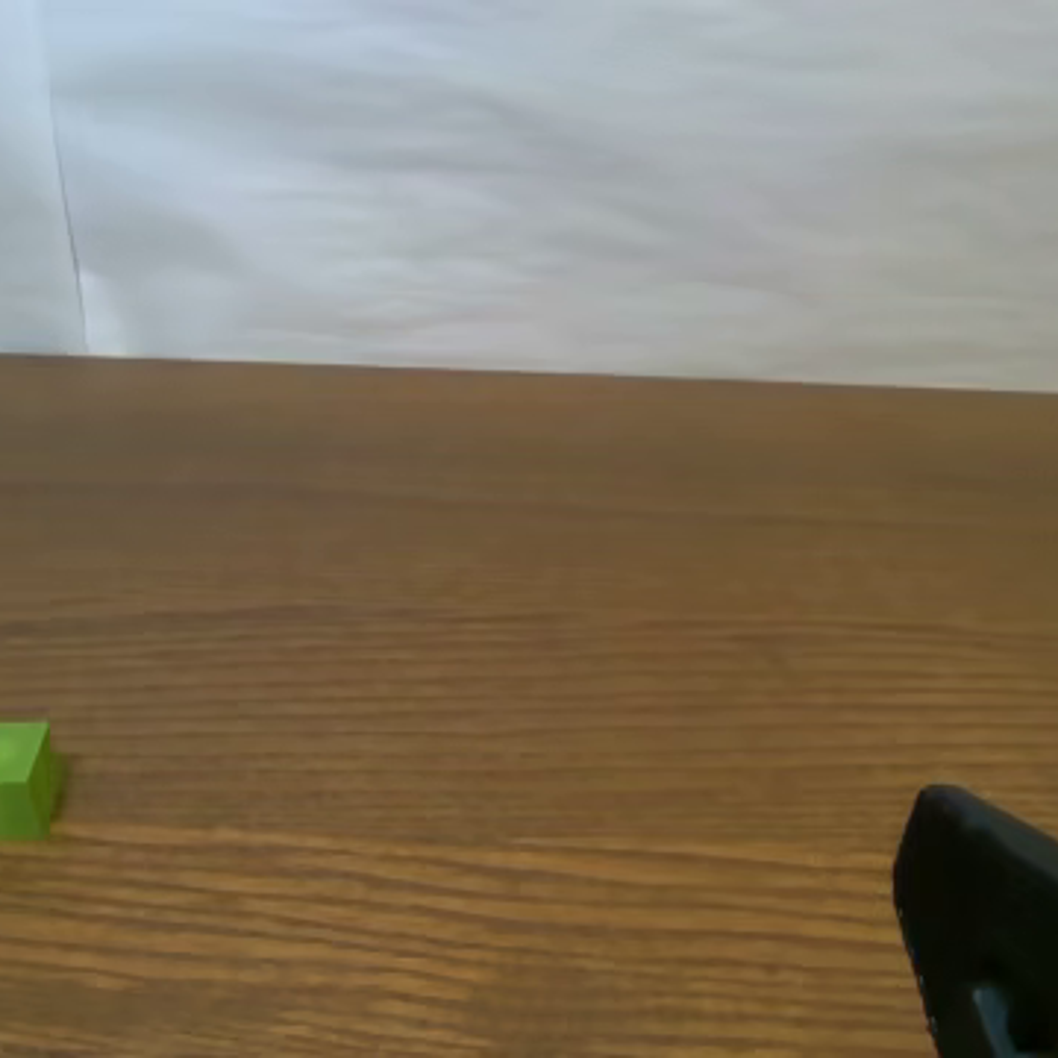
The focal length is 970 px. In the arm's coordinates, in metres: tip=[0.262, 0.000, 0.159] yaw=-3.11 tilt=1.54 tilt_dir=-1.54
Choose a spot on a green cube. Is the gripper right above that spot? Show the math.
Green cube: pixel (4, 780)
Where the gripper would land: below the image
Offset right in the image ≈ -0.128 m
Offset up in the image ≈ 0.146 m
Image right, in the arm's axes = (cos(yaw), sin(yaw)) = (cos(-3.11), sin(-3.11)) = (-1.000, -0.032)
Image up, in the arm's axes = (-sin(yaw), cos(yaw)) = (0.032, -1.000)
Move = offset right × image right + offset up × image up = -0.128 × (-1.000, -0.032) + 0.146 × (0.032, -1.000) = (0.133, -0.142) m
Target = tip + move = (0.262, 0.000) + (0.133, -0.142) = (0.395, -0.142) m
Length of the move = √(0.133² + (-0.142)²) = 0.195 m
Lined up (within 0.02 m)? 0.195 ≥ 0.02, so no
